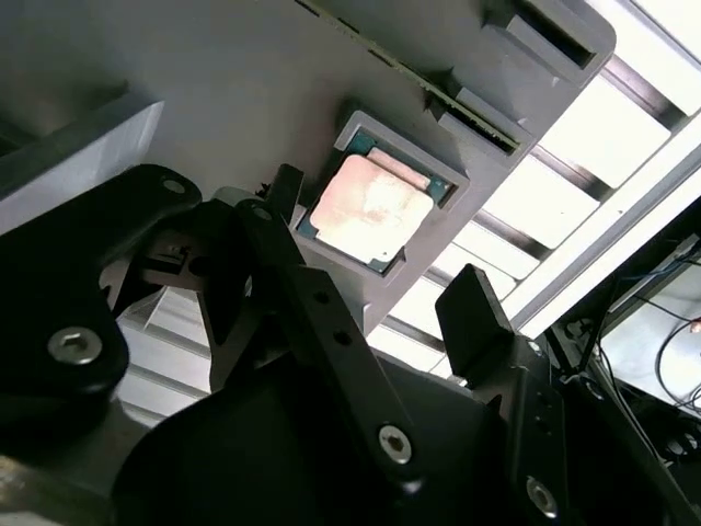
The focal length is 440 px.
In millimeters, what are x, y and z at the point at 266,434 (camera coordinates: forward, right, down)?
(64, -12, 25)

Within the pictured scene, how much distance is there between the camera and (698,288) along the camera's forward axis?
1.10 meters

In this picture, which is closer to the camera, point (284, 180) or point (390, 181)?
point (284, 180)

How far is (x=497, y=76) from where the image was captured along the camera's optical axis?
0.17m

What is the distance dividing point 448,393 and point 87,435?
6.2cm

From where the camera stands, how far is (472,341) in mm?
128

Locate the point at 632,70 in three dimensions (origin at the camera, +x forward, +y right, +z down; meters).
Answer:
(0.173, 0.114, -0.077)

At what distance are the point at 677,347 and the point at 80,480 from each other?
1.54m

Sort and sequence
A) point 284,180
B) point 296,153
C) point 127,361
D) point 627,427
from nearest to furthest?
1. point 127,361
2. point 627,427
3. point 284,180
4. point 296,153

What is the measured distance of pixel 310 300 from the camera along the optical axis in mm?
83

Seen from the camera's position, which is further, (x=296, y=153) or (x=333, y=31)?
(x=296, y=153)

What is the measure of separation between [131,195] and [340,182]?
9.9cm

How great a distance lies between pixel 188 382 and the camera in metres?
0.28

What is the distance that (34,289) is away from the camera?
64mm

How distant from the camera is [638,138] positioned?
7.42 inches

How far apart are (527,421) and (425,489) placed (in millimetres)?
30

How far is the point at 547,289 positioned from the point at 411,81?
137 millimetres

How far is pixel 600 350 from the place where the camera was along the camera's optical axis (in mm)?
1210

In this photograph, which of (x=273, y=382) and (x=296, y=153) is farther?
(x=296, y=153)

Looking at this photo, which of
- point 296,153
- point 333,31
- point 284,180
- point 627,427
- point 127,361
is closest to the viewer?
point 127,361

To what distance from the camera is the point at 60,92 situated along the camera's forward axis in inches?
6.90

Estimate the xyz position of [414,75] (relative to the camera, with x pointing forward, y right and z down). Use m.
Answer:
(0.150, 0.023, -0.064)

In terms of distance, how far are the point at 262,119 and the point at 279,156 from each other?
17 mm
